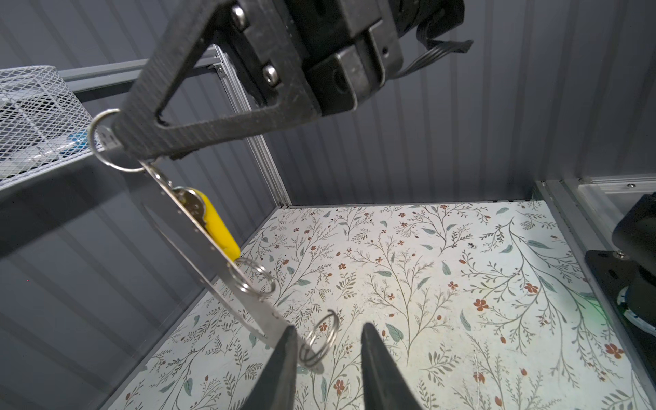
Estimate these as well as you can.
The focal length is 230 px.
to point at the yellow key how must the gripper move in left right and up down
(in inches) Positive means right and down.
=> [-2.4, -1.6]
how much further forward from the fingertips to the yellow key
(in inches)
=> 1.4
